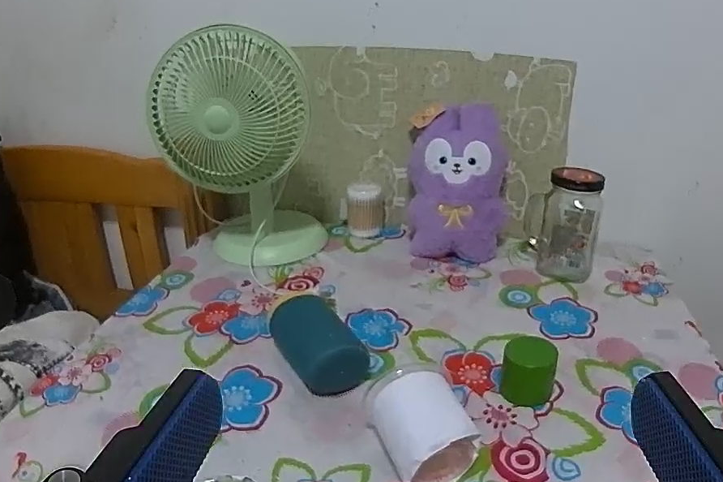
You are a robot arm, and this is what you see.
Question: The purple plush — how wide is it in reality?
Answer: 12.8cm

Question: how far is it the purple plush located at x=459, y=159 to the green desk fan located at x=224, y=96
Answer: 32.2cm

Question: From the image, estimate how long the purple plush really is.
Answer: 21.4cm

Question: what depth is the purple plush at
Answer: 68.3cm

